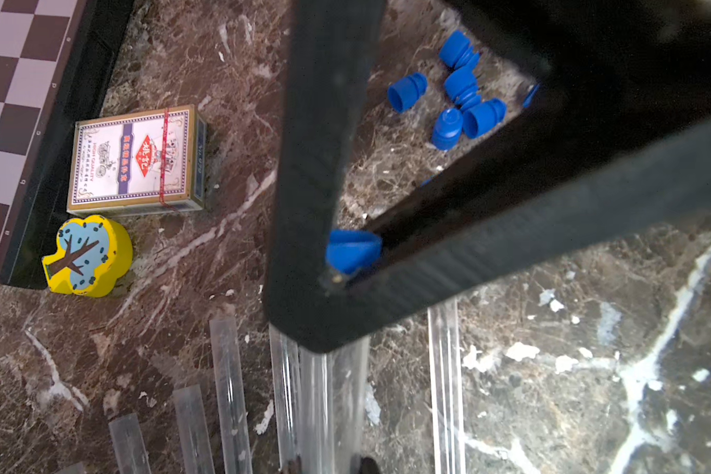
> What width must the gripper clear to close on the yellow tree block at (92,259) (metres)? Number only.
0.049
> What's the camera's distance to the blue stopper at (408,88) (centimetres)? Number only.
20.0
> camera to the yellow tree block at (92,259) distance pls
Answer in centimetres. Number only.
22.3
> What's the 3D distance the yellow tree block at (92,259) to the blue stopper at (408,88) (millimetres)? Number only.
216
